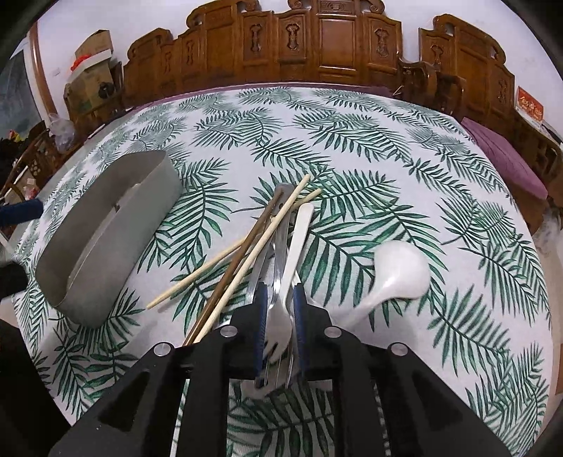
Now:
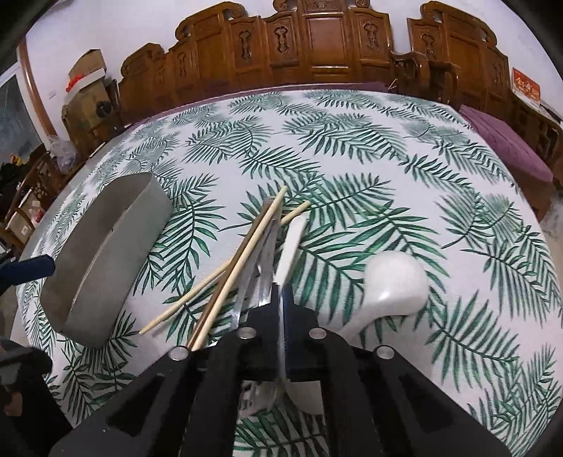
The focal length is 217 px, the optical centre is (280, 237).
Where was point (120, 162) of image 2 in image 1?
[123, 142]
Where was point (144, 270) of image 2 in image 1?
[150, 248]
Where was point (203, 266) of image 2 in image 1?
[215, 246]
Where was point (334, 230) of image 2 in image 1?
[345, 220]
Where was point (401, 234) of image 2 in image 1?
[405, 228]
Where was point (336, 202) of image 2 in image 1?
[346, 195]
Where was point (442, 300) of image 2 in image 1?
[441, 290]
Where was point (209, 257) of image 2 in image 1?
[221, 237]
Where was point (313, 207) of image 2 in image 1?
[324, 197]
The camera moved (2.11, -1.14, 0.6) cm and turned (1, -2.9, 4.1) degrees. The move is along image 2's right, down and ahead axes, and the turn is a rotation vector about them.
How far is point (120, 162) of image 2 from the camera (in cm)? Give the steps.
Same point in image 1: (123, 142)
Lens distortion: too large to triangulate
Estimated depth ≈ 44.2 cm
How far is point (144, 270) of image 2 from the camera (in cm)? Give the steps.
Same point in image 1: (150, 248)
Lens distortion: too large to triangulate
Estimated depth ≈ 19.4 cm
